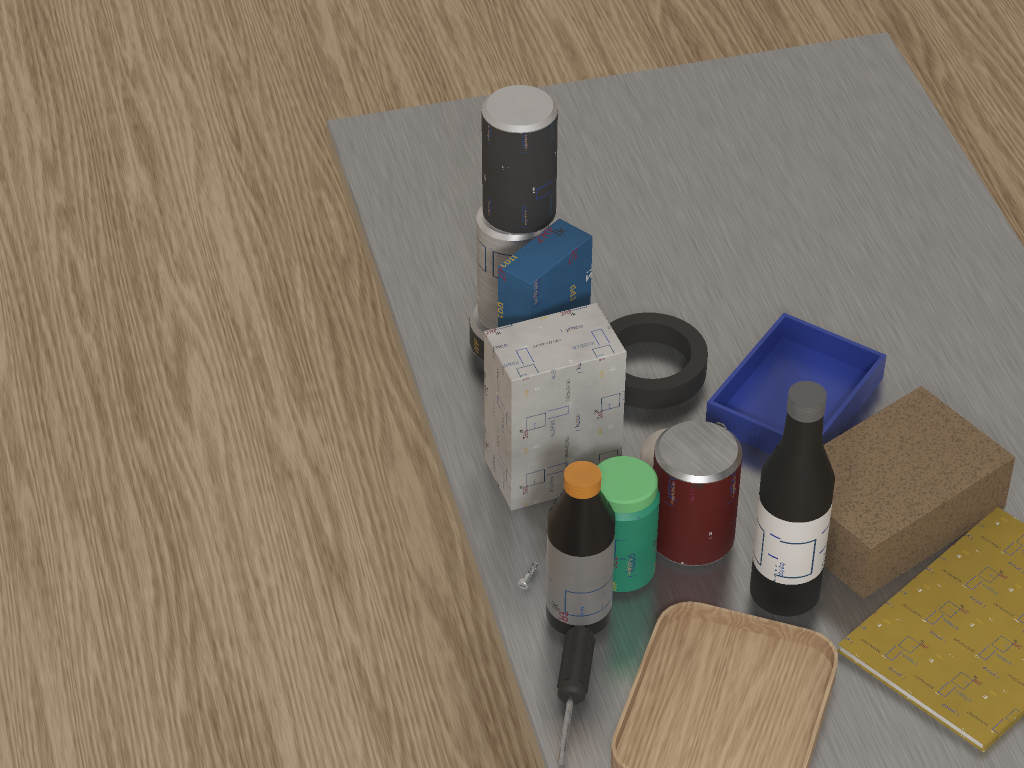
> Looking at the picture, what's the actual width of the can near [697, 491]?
The true width of the can near [697, 491] is 0.07 m.
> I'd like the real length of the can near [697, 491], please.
Taking its longest dimension, the can near [697, 491] measures about 0.13 m.
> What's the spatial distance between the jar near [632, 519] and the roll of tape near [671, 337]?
In the real scene, the jar near [632, 519] and the roll of tape near [671, 337] are separated by 0.33 m, point to point.
